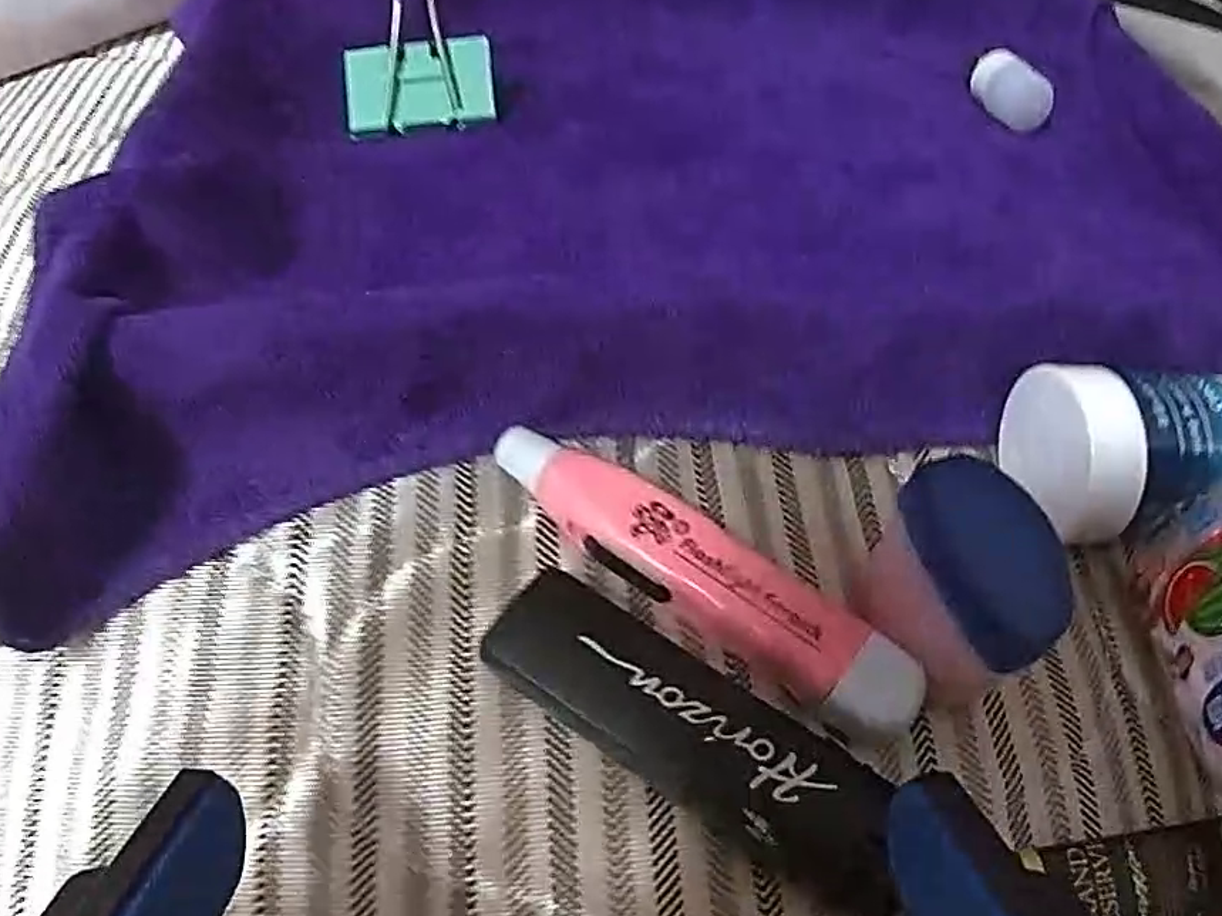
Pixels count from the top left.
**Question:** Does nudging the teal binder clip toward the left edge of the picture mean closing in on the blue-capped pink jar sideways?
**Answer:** no

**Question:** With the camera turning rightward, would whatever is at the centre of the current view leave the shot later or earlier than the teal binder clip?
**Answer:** later

